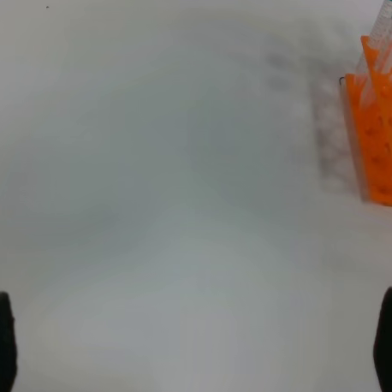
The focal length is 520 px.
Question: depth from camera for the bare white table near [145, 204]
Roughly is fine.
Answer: Around 44 cm

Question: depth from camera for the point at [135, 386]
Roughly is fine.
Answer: Around 35 cm

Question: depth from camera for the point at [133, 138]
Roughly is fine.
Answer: Around 48 cm

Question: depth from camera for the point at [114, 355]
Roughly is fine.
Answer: Around 36 cm

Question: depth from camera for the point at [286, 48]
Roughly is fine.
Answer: Around 58 cm

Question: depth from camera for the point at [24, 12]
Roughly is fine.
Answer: Around 58 cm

